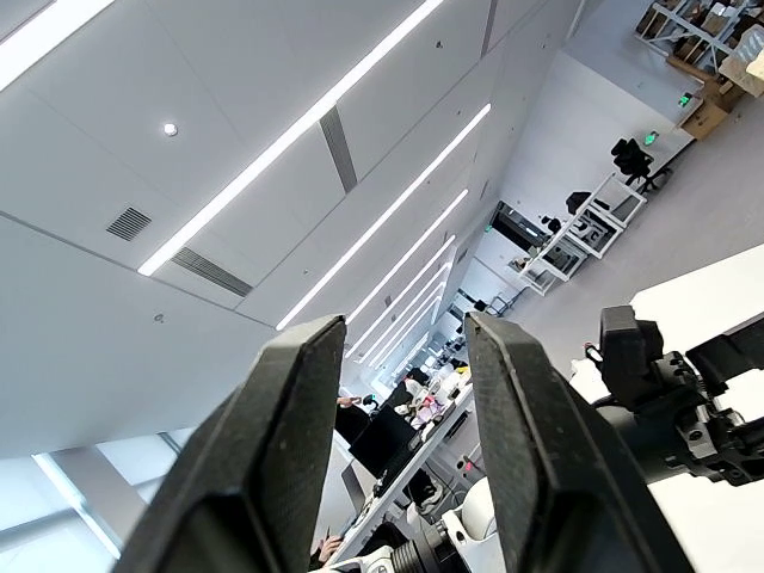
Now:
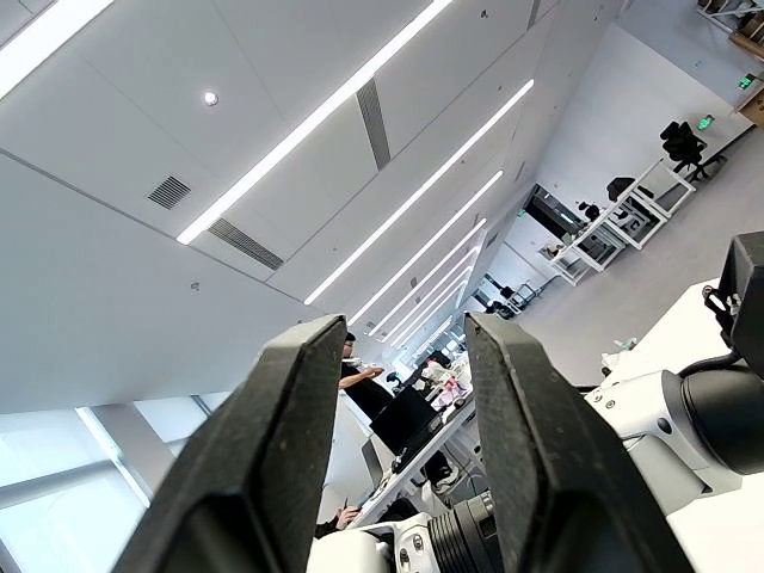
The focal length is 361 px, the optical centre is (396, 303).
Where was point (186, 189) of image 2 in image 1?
[147, 219]
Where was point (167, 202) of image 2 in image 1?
[127, 234]
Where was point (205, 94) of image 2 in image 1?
[165, 125]
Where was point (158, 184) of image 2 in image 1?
[116, 216]
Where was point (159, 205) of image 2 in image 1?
[118, 238]
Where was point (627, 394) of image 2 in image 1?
hidden
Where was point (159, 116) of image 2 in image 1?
[117, 148]
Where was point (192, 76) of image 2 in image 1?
[151, 108]
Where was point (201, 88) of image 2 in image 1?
[161, 120]
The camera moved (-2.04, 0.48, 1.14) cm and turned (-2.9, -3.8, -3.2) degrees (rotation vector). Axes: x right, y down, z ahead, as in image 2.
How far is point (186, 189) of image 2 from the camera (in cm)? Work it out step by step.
Match in image 1: (147, 219)
Lens distortion: small
Without the rotation = (147, 219) rotated by (2.9, 3.8, 3.2) degrees = (183, 191)
Disparity in x = 183 - 186 = -3 px, too small to triangulate
Estimated depth ~ 183.0 cm
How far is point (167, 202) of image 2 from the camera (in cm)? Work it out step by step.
Match in image 1: (127, 234)
Lens distortion: small
Without the rotation = (127, 234) rotated by (2.9, 3.8, 3.2) degrees = (164, 205)
Disparity in x = 164 - 167 = -3 px, too small to triangulate
Estimated depth ~ 181.2 cm
